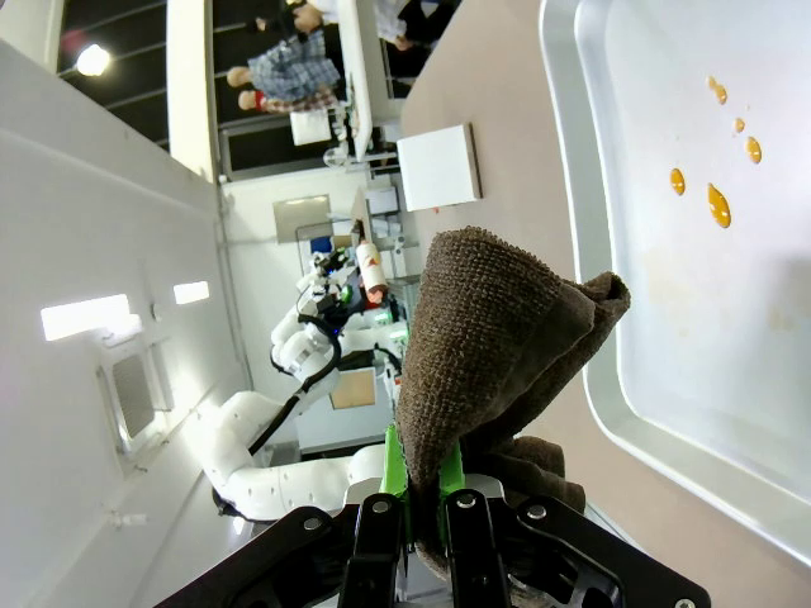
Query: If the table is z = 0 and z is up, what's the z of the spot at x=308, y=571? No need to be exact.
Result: 9 inches
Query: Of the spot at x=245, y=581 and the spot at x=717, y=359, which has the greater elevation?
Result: The spot at x=245, y=581
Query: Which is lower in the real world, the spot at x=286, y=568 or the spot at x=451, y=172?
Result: The spot at x=451, y=172
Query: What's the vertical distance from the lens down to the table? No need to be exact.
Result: 8 inches
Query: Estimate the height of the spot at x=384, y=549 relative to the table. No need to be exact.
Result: 8 inches
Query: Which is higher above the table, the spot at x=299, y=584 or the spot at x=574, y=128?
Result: The spot at x=299, y=584
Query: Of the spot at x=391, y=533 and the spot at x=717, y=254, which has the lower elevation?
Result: The spot at x=717, y=254
